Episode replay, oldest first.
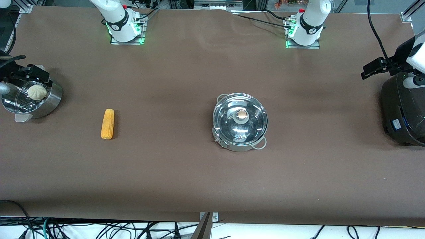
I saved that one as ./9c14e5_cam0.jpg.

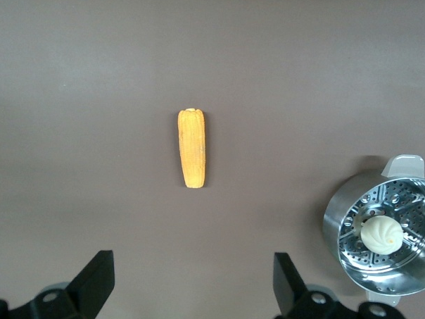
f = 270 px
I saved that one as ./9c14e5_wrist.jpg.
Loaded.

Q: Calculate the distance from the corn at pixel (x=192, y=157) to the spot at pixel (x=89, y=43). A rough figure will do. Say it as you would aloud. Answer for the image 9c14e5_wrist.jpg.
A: thirty centimetres
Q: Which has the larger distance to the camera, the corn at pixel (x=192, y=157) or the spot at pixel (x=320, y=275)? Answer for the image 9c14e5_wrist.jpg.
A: the spot at pixel (x=320, y=275)
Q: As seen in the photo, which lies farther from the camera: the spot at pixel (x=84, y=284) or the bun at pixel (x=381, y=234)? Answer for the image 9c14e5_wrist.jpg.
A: the bun at pixel (x=381, y=234)
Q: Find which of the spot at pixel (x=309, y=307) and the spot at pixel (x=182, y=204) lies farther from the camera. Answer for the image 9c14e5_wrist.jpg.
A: the spot at pixel (x=182, y=204)
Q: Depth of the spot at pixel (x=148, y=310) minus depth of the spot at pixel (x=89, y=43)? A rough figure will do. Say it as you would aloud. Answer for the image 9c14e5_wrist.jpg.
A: twelve centimetres
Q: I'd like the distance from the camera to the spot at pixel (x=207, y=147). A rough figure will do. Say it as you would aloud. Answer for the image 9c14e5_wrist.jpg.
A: fifty-six centimetres
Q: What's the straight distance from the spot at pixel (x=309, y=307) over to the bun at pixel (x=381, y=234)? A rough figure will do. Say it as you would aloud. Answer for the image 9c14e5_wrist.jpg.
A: fifty-four centimetres
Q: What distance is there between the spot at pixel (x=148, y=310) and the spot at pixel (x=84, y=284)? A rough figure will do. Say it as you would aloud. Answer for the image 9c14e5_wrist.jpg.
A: sixty-one centimetres
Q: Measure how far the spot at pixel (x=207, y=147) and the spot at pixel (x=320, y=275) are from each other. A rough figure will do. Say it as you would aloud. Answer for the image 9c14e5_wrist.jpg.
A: thirty-nine centimetres
